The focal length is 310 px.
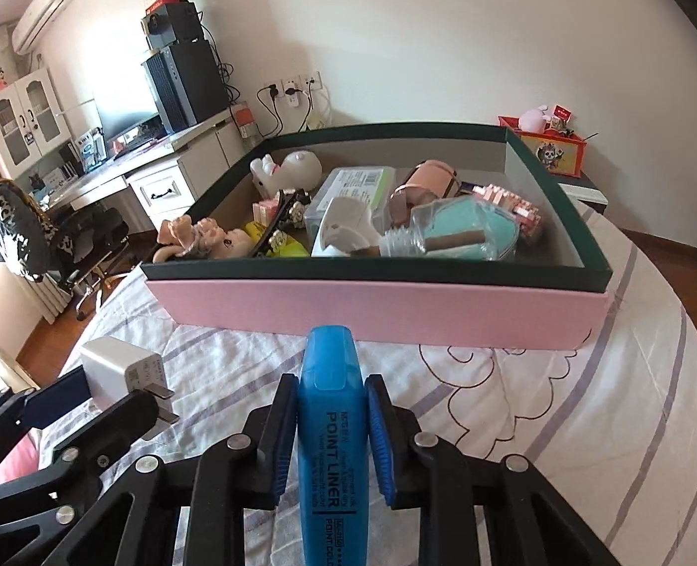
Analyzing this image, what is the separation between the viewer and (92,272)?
1.300 metres

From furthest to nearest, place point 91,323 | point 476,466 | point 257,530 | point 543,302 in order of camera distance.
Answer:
point 91,323 > point 543,302 > point 257,530 > point 476,466

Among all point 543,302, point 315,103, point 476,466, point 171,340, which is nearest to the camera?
point 476,466

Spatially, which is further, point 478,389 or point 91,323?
point 91,323

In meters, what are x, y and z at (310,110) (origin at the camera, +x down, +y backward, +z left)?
(-0.746, -1.167, 0.151)

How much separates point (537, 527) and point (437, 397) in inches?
3.90

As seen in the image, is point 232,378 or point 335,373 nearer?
point 335,373

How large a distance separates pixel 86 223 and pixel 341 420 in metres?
1.863

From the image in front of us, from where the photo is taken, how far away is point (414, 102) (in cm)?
109.1

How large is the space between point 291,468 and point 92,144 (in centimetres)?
226.6

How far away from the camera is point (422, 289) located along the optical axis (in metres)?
0.136

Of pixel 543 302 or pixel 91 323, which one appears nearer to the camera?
pixel 543 302

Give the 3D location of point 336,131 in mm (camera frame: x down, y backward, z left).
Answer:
(-168, -311, 11)

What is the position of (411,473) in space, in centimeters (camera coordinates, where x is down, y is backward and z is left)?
(4.7, -6.5, -1.7)

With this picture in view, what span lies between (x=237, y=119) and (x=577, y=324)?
1363mm

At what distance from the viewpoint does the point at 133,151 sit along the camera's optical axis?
3.574 feet

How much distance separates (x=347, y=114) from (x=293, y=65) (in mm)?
327

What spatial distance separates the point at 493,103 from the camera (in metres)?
1.003

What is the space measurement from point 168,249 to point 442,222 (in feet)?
0.580

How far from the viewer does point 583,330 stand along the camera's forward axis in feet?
0.427

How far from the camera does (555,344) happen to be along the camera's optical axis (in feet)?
0.465

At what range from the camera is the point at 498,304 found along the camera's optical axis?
0.434 feet

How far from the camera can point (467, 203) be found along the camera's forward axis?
18.0cm
